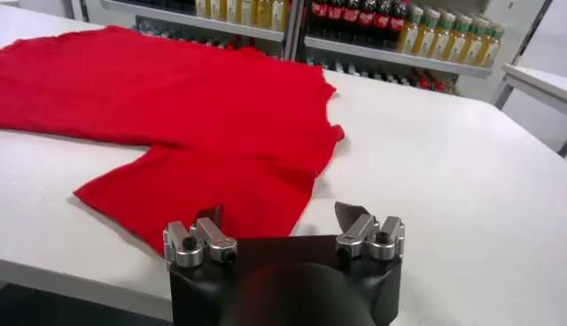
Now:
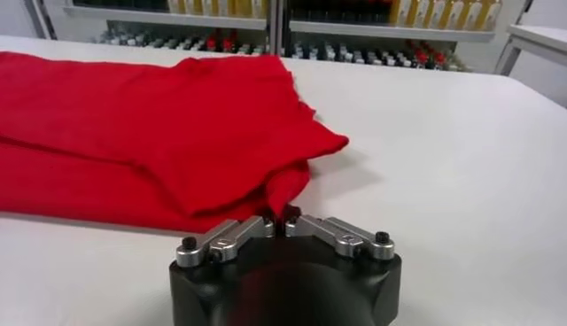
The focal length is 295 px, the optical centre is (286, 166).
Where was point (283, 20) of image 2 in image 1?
[299, 36]
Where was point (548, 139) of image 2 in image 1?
[506, 152]
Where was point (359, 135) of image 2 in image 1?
[351, 128]
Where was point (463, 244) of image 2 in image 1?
[417, 207]
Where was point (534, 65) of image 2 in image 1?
[530, 105]
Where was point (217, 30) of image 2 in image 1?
[237, 37]
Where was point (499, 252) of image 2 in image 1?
[442, 216]
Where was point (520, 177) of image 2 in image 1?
[474, 173]
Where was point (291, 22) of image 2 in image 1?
[306, 38]
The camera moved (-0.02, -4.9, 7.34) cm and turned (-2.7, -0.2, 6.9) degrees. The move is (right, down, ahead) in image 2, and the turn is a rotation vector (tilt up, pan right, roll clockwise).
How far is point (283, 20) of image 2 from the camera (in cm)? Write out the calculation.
In image 1: (299, 36)
Lens distortion: small
Corrected for the turn = (299, 36) rotated by (2.7, 0.2, -6.9) degrees = (283, 18)
Parallax in y = 18 − 20 = -2 px, too small to triangulate
Estimated depth ≈ 120.4 cm
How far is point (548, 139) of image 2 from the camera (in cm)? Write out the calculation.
In image 1: (506, 152)
Lens distortion: small
Corrected for the turn = (506, 152) rotated by (2.7, 0.2, -6.9) degrees = (505, 111)
Parallax in x = 505 − 548 = -43 px
Pixels from centre = 505 − 286 = 219 px
Depth = (focal length × move right − pixels from centre × move ahead) / parallax = (295 × (-0.02) − 219 × 7.34) / (-43) = (-5.9 − 1607.46) / (-43) = -1613.36 / (-43) = 37.5 cm
